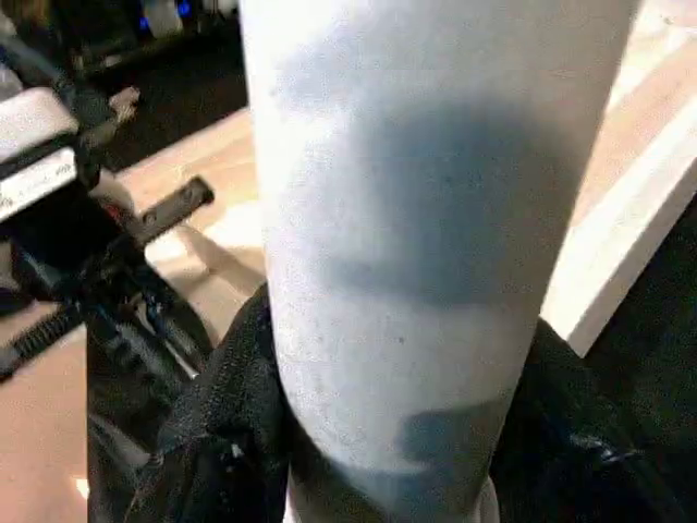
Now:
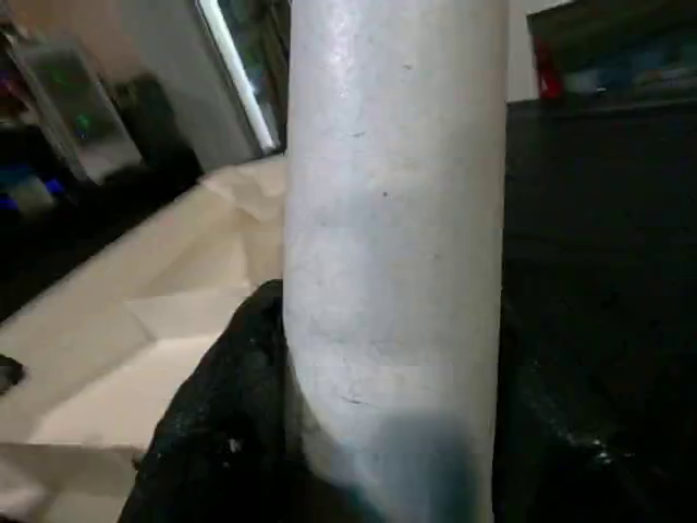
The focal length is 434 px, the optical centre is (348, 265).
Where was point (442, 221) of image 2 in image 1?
moved
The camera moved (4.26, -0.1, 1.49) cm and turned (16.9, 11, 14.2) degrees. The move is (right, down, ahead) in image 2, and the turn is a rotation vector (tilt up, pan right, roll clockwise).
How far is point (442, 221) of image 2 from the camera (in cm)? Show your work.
In image 1: it moved, so can't triangulate
Depth by eye ≈ 7.1 cm
